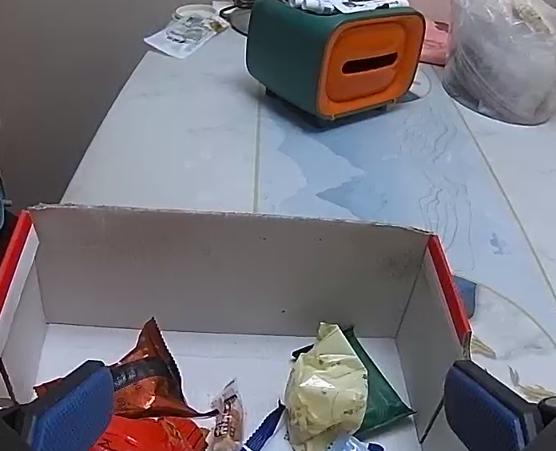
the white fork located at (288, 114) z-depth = Not found.
depth of the green-and-orange holder located at (338, 62) = 67.0 cm.
